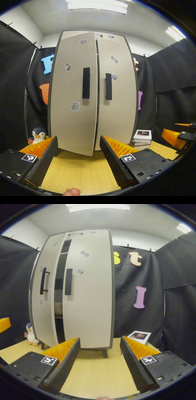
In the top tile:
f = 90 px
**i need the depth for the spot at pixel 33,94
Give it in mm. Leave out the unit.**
883

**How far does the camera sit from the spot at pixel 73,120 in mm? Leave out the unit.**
364

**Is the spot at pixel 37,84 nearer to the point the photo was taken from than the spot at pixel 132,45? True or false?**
True

